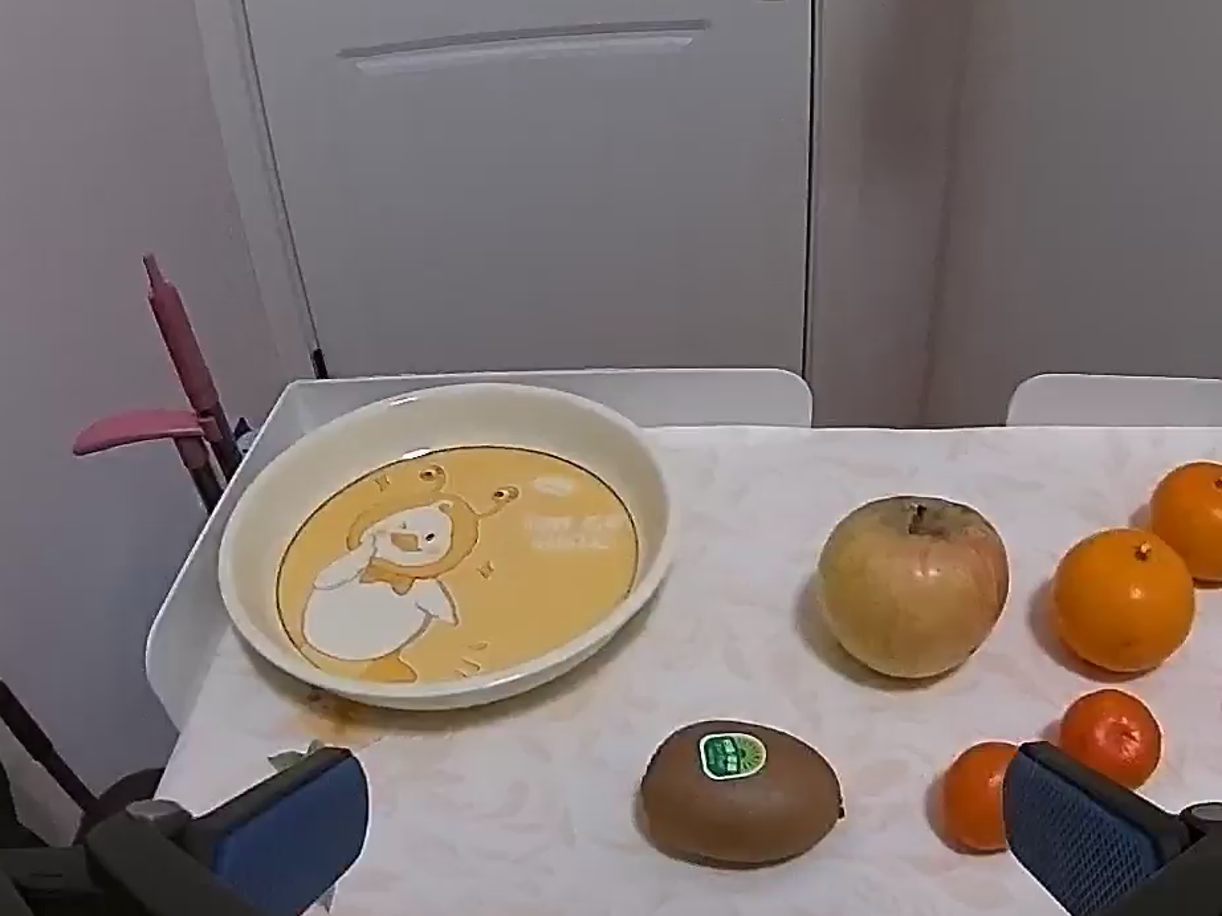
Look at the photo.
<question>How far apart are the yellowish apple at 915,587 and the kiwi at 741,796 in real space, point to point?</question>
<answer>9.7 centimetres</answer>
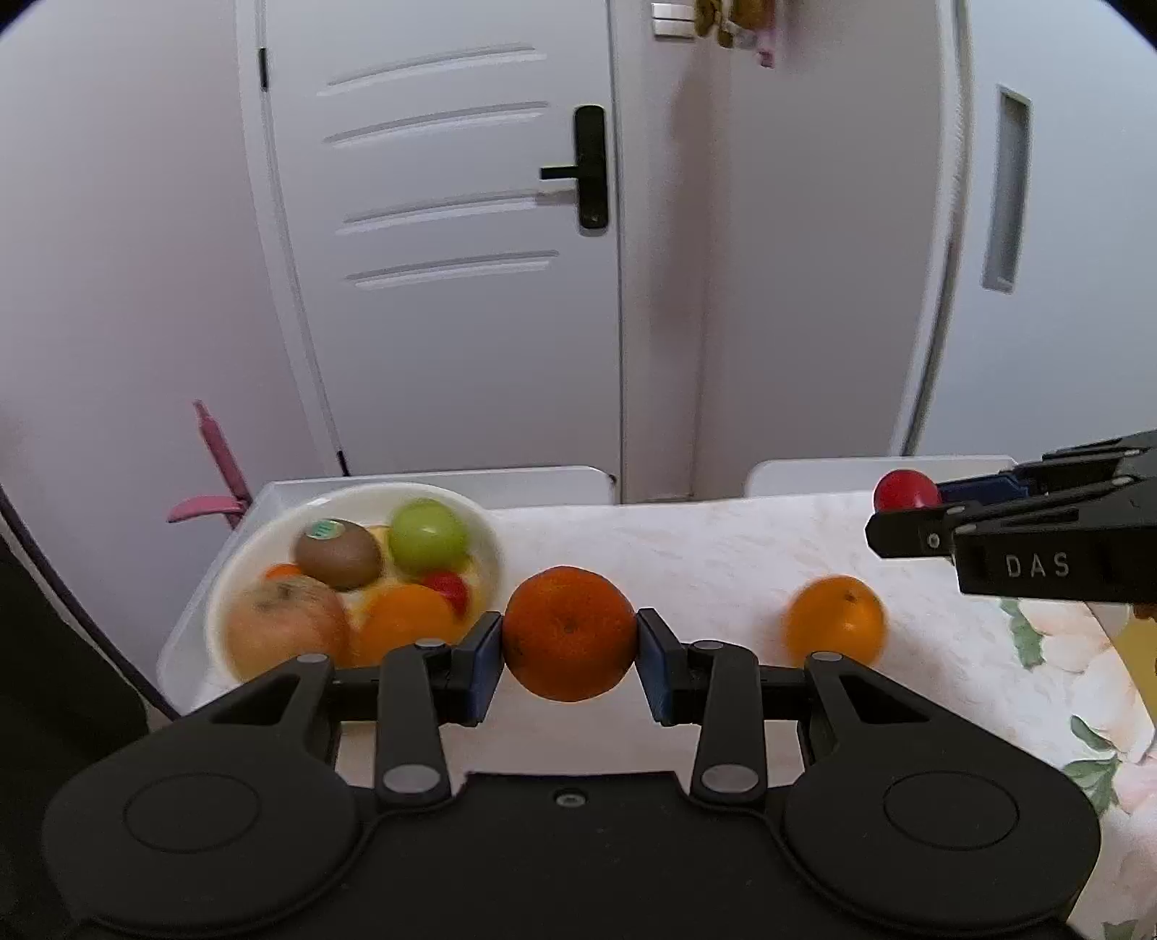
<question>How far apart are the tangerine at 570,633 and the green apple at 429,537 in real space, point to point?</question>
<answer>20.4 centimetres</answer>
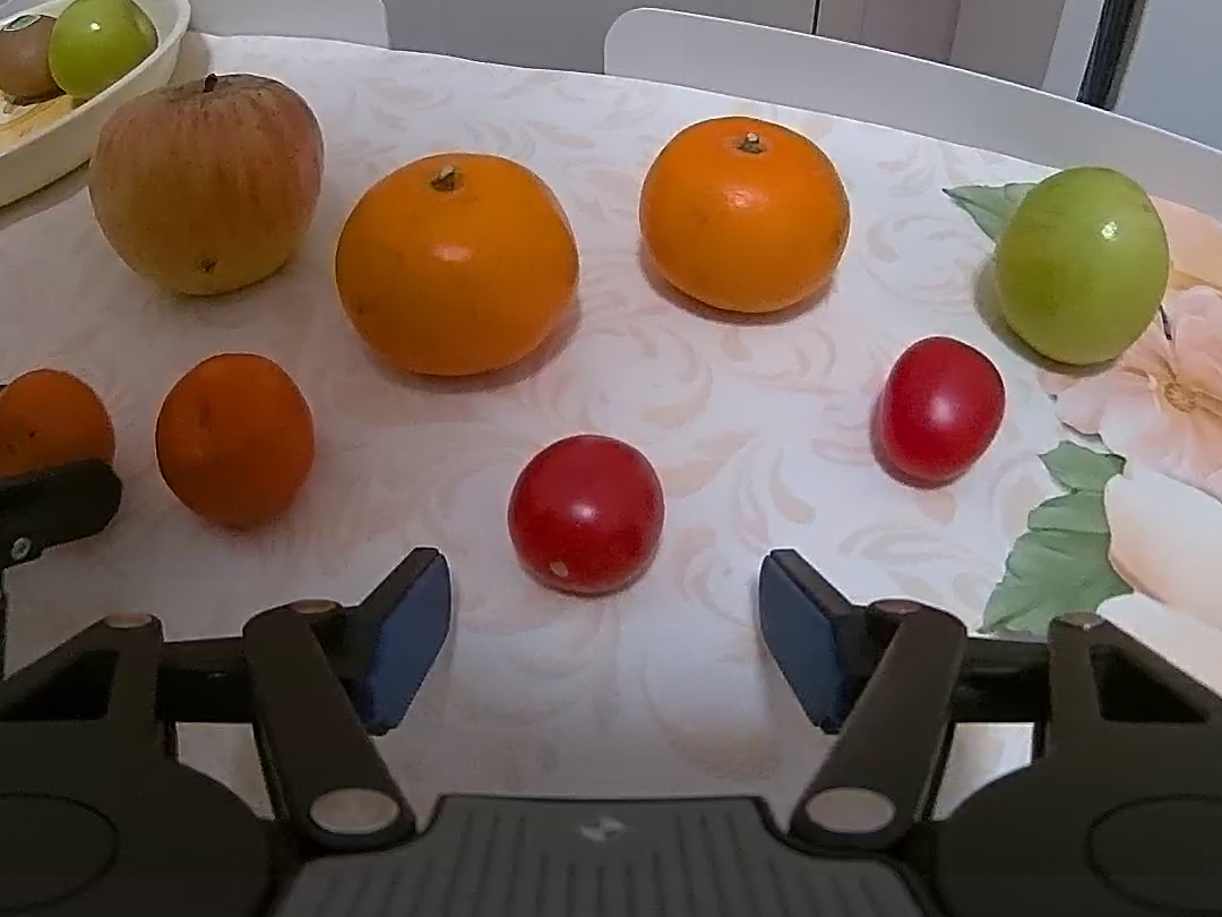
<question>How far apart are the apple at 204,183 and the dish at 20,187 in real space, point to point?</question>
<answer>14.2 centimetres</answer>
